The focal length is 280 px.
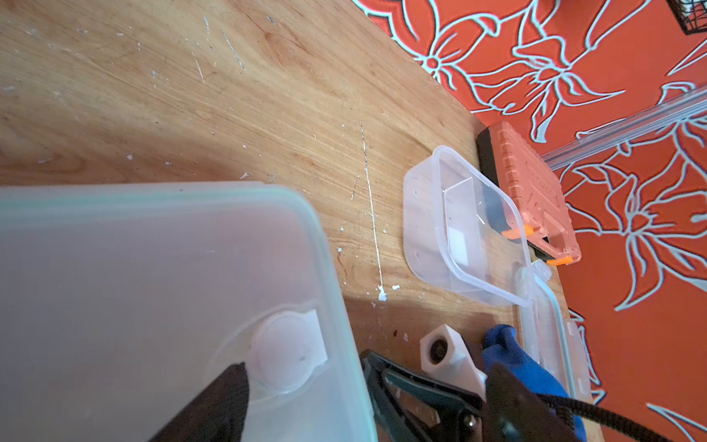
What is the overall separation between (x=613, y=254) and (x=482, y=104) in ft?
1.397

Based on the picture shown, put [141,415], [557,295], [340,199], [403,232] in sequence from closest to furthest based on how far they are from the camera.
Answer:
[141,415], [340,199], [403,232], [557,295]

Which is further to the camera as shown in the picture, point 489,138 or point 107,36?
point 489,138

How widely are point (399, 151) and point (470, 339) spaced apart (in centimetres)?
21.9

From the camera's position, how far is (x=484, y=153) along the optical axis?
0.489 m

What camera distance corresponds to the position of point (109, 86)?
16.2 centimetres

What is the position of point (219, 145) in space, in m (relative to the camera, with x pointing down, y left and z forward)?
(-0.049, 0.092, 0.194)

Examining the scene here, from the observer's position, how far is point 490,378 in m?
0.087

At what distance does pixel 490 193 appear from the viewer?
37.0 cm

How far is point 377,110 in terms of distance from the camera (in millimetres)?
327

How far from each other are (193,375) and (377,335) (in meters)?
0.136

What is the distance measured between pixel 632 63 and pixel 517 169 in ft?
1.080

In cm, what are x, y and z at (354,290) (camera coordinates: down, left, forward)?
(5.4, -0.1, 23.3)

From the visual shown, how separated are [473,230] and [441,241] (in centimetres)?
17.7

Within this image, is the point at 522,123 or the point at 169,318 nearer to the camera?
the point at 169,318

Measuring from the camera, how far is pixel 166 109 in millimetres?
178

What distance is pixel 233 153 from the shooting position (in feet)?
0.651

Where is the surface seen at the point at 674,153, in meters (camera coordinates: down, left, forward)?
(-0.131, -0.667, 0.565)

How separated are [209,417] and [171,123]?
0.543ft

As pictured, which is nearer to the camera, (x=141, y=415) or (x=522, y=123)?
(x=141, y=415)

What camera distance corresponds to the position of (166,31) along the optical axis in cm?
19.2

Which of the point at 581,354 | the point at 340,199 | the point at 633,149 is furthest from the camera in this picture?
the point at 633,149

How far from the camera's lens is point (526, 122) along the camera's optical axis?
0.637m
